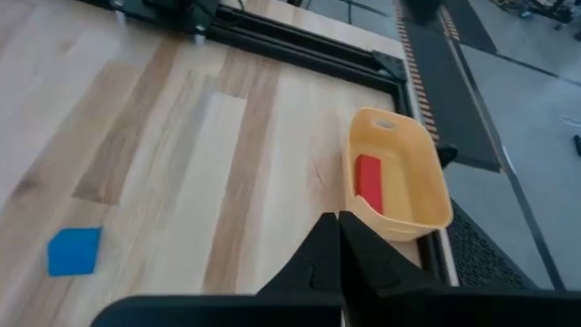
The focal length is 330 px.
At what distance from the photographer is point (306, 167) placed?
0.400m

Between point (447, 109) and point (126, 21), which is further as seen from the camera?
point (447, 109)

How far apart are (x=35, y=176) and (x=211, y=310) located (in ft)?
1.144

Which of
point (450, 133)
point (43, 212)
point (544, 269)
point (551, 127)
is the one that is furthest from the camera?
point (551, 127)

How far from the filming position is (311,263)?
0.069 m

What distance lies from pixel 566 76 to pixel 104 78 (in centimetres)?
425.1

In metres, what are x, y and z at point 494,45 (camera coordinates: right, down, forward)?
(2.037, -1.171, 3.200)

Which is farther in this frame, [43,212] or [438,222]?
[438,222]

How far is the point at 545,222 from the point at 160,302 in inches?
91.89

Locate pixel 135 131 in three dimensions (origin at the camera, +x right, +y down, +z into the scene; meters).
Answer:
(-0.167, -0.034, 0.361)

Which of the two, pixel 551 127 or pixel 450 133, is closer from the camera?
pixel 450 133

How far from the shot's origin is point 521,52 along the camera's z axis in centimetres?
331.8

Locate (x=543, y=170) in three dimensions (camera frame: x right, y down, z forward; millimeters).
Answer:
(1697, 44, 2120)

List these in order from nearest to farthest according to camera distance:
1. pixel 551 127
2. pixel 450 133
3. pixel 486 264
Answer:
pixel 486 264
pixel 450 133
pixel 551 127

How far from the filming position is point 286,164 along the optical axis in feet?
1.295

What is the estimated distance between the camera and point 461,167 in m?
1.880

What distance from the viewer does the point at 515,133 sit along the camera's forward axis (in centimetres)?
229.5

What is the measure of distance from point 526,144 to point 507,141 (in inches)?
6.82

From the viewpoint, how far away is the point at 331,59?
1.748 feet

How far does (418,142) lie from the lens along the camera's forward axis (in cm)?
41.6

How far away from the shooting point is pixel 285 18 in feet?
1.896

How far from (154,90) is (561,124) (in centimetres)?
325.4

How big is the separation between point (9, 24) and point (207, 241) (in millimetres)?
360
